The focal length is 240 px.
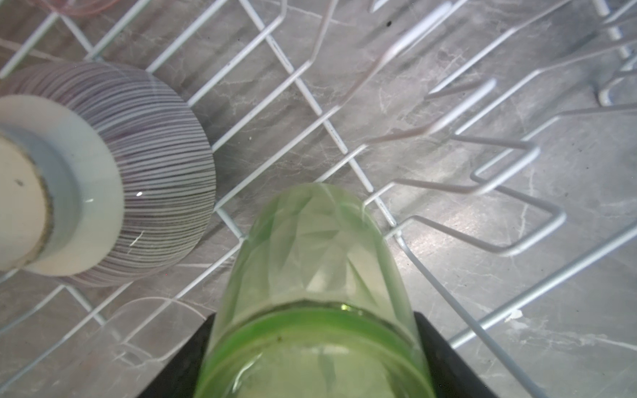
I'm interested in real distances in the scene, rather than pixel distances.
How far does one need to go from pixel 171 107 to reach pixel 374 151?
0.12 m

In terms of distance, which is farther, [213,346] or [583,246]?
[583,246]

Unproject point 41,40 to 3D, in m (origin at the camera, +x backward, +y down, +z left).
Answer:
(-0.147, -0.093, 0.175)

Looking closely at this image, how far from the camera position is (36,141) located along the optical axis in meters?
0.08

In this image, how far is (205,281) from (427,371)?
0.524ft

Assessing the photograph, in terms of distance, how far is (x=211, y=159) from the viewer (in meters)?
0.13

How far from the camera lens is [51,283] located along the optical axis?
0.594 feet

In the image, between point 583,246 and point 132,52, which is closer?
point 132,52

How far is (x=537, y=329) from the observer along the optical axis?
0.19 m

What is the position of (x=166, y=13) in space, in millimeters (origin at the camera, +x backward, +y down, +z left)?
(-143, -106, 93)

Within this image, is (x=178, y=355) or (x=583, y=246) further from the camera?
(x=583, y=246)

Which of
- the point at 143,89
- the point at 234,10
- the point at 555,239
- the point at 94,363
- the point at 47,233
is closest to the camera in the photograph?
the point at 47,233

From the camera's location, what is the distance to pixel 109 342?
19.1 cm

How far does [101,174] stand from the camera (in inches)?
3.68

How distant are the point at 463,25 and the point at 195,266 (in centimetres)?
23.2

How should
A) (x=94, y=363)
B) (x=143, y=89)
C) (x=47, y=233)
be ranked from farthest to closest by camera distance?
(x=94, y=363) > (x=143, y=89) > (x=47, y=233)

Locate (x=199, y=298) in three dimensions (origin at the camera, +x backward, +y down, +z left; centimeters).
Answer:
(-18.3, 6.9, 8.9)

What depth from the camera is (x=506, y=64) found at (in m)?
0.15

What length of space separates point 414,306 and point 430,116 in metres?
0.13

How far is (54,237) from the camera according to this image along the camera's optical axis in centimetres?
8.9

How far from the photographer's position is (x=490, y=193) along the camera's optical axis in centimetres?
16.7

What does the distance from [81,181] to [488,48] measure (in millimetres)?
219

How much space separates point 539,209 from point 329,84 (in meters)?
0.16
